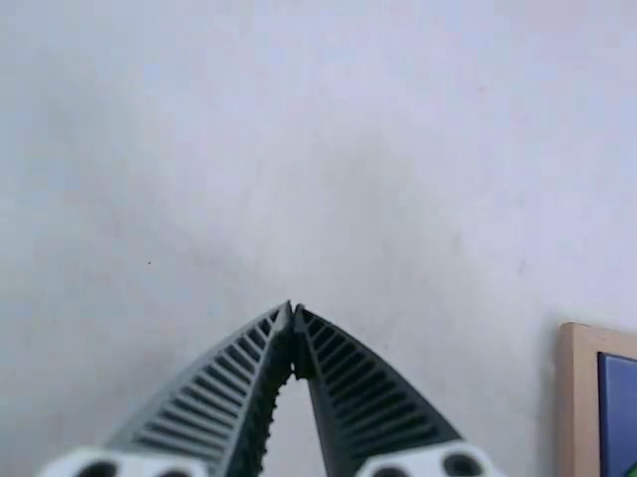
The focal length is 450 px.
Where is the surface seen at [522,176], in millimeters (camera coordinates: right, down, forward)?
(87, -23, 184)

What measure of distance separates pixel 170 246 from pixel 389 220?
0.269ft

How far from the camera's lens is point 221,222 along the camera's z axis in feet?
0.55

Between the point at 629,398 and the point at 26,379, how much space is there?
0.20 m

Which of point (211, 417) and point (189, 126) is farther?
point (189, 126)

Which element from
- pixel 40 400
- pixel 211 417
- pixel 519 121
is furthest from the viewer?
pixel 519 121

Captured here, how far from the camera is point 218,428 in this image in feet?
0.29

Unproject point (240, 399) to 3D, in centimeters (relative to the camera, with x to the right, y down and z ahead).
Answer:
(-1.4, 3.5, 9.5)

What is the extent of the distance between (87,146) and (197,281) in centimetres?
6.5

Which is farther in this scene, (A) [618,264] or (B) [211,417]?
(A) [618,264]

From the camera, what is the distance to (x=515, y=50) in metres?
0.20

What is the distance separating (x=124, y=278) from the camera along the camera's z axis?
0.518 ft

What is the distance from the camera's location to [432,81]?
0.19 m

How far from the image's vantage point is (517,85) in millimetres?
195

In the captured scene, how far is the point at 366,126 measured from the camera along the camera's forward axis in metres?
0.18

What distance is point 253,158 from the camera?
0.17 meters

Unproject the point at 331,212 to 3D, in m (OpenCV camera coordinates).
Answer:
(0.009, -0.008, 0.172)

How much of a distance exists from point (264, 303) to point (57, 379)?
71 mm

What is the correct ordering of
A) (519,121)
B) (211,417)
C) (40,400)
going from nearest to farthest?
(211,417) → (40,400) → (519,121)

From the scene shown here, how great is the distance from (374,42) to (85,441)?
0.18 metres

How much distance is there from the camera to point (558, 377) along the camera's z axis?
165mm

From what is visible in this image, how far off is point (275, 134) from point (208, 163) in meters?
0.03
